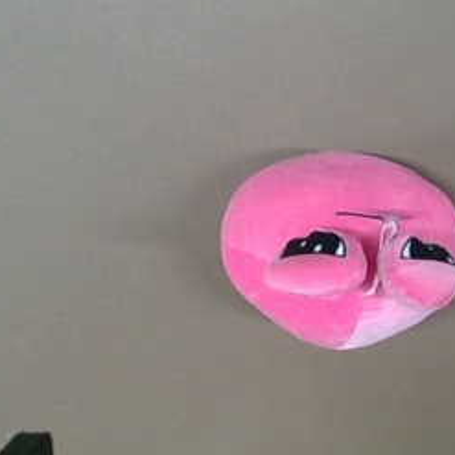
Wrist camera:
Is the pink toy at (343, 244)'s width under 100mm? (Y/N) N
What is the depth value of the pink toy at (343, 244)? 448mm
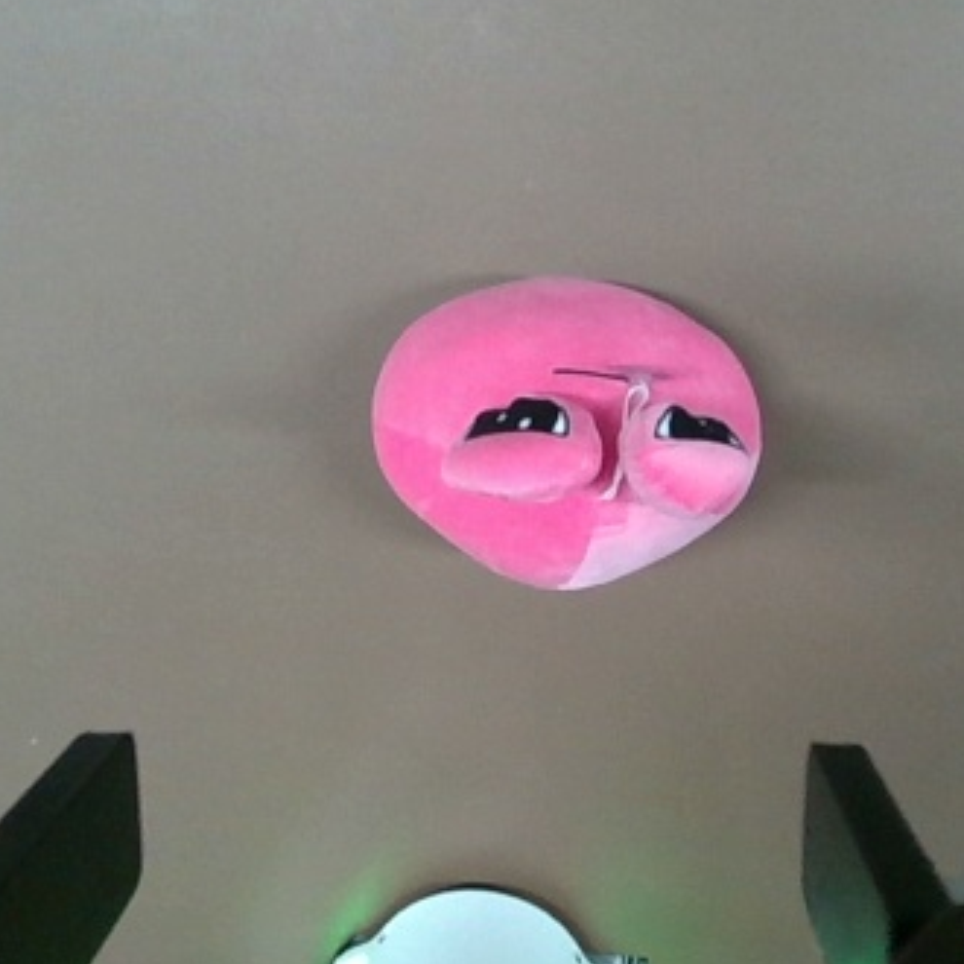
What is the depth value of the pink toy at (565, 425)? 442mm
